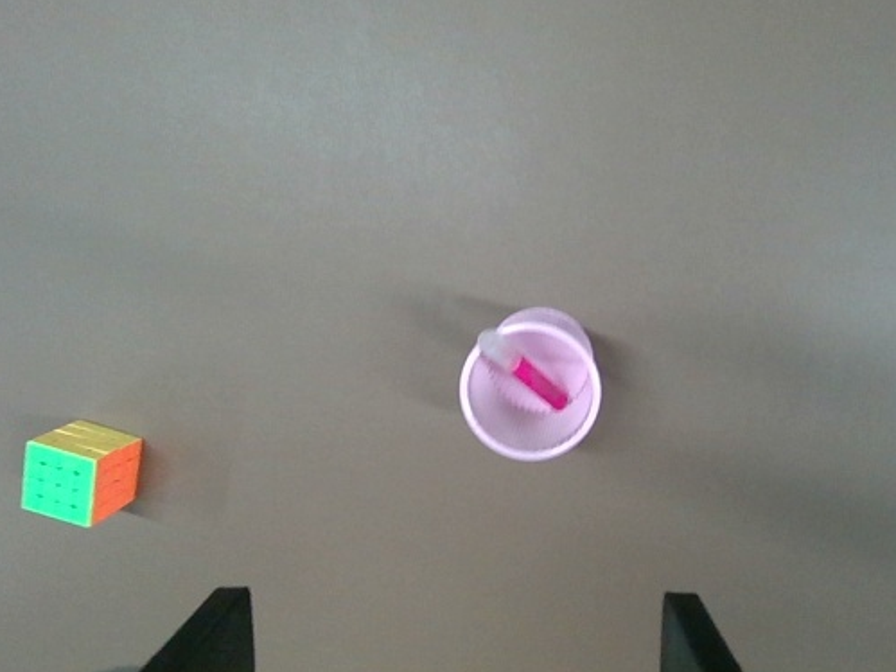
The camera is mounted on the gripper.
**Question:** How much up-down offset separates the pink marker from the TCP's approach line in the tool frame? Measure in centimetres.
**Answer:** Up by 5.2 cm

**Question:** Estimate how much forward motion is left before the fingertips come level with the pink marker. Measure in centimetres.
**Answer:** 27.0 cm

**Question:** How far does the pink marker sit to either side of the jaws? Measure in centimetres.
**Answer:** Right by 0.8 cm

